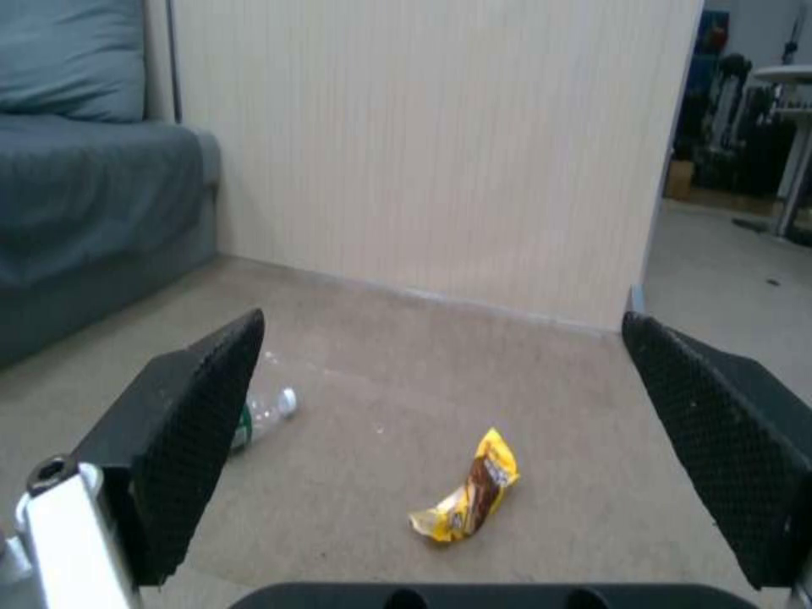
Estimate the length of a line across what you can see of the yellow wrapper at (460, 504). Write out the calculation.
Actual size ≈ 16.6 cm
Edges: (429, 538), (511, 451)
Size in pixels = sqrt((511 - 429)^2 + (538 - 451)^2) = 120 px
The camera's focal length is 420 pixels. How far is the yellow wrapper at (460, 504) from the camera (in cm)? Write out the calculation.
Distance from the camera = focal length * actual size / size in pixels = 420 * 16.6 / 120 = 58.1 cm
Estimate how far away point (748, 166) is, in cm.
466.2
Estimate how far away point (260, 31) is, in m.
1.160
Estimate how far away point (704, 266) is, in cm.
194.3
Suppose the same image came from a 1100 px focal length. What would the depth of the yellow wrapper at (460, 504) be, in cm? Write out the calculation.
Distance from the camera = focal length * actual size / size in pixels = 1100 * 16.6 / 120 = 152.2 cm
